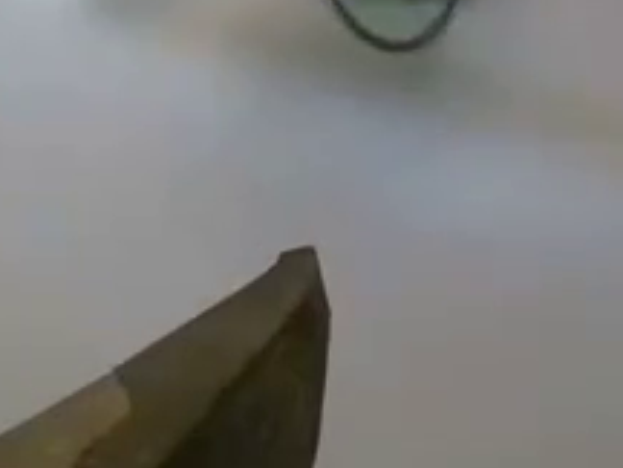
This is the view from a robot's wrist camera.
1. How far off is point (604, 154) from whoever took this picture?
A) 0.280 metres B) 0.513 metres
B
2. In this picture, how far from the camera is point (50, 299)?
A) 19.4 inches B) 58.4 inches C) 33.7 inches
A
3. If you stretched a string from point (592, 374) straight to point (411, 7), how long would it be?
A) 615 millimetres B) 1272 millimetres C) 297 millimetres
C
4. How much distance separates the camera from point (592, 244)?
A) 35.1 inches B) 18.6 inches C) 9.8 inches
B
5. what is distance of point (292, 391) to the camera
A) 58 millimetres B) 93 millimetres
B
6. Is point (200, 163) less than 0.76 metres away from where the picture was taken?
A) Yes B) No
A
